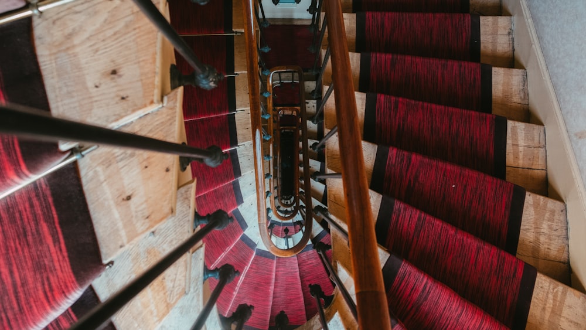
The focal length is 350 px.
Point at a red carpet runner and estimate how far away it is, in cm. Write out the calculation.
Location: (452, 195)
Opposite edges: (375, 162), (520, 223)
Size in the image = √((520 − 375)² + (223 − 162)²) = 157 px
Actual size ≈ 69.8 cm
Distance from the camera = focal length × actual size ÷ size in the image = 350 × 69.8 ÷ 157 = 155.6 cm
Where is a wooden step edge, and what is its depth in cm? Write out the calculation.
Location: (533, 218)
Opposite edges: (326, 150), (566, 238)
Size in the image = √((566 − 326)² + (238 − 150)²) = 256 px
Actual size ≈ 107.2 cm
Distance from the camera = focal length × actual size ÷ size in the image = 350 × 107.2 ÷ 256 = 146.6 cm
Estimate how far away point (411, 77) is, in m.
1.78
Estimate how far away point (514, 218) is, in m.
1.50
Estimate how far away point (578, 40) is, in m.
1.43
